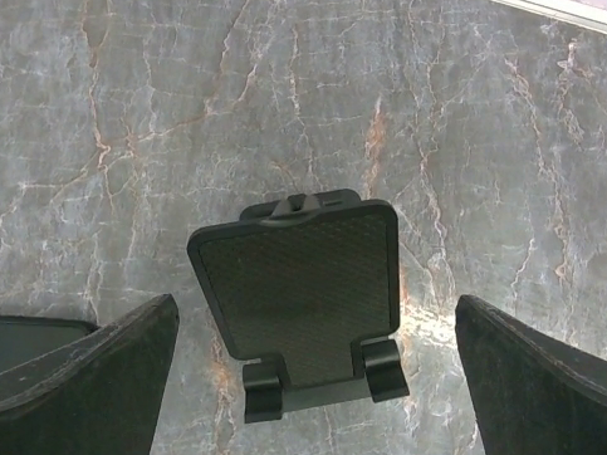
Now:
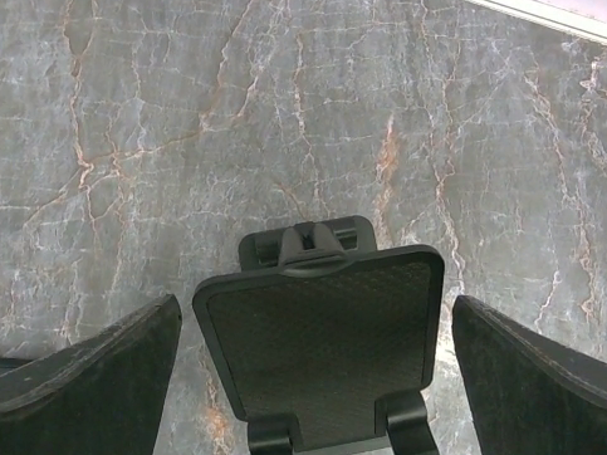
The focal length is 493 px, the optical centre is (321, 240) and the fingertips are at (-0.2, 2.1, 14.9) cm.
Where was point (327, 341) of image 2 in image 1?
[303, 285]
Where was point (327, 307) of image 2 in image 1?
[299, 254]
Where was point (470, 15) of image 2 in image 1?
[454, 2]
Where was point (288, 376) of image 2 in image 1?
[272, 318]
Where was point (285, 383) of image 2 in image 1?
[270, 325]
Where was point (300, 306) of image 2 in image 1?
[277, 254]
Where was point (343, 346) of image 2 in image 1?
[317, 290]
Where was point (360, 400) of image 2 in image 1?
[337, 342]
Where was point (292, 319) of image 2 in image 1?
[270, 266]
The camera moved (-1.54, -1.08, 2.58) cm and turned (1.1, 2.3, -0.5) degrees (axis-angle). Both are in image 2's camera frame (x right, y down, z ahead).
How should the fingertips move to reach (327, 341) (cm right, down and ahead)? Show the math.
In image 1: (303, 285)
Lens distortion: small
Corrected for the turn = (303, 285) rotated by (-1.1, -2.3, 0.5) degrees = (283, 294)
Disparity in y = 294 - 341 = -47 px
Pixels from centre = 294 - 240 = 54 px
Depth = (focal length · move down - pixels from centre · move ahead) / disparity = (493 · (-1.08) - 54 · 2.58) / (-47) = (-532.44 - 139.32) / (-47) = -671.76 / (-47) = 14.3 cm
Right of the camera = (x - centre x) · depth / focal length = (327 - 321) · 14.3 / 493 = 0.2 cm
Down from the camera = (y - centre y) · depth / focal length = (341 - 240) · 14.3 / 493 = 2.9 cm
Offset = (right, down, depth) - fingertips = (0.2, 2.9, 14.3) - (-0.2, 2.1, 14.9) = (0.4, 0.8, -0.6) cm
Would closing now pinch that exact spot? yes
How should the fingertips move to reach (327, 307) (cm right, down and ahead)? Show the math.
In image 1: (299, 254)
Lens distortion: small
Corrected for the turn = (299, 254) rotated by (-1.1, -2.3, 0.5) degrees = (279, 263)
Disparity in x = 279 - 327 = -48 px
Pixels from centre = 279 - 321 = -42 px
Depth = (focal length · move right - pixels from centre · move ahead) / disparity = (493 · (-1.54) - (-42) · 2.58) / (-48) = (-759.22 - (-108.36)) / (-48) = -650.86 / (-48) = 13.6 cm
Right of the camera = (x - centre x) · depth / focal length = (327 - 321) · 13.6 / 493 = 0.2 cm
Down from the camera = (y - centre y) · depth / focal length = (307 - 240) · 13.6 / 493 = 1.8 cm
Offset = (right, down, depth) - fingertips = (0.2, 1.8, 13.6) - (-0.2, 2.1, 14.9) = (0.4, -0.3, -1.3) cm
Would closing now pinch that exact spot? maybe
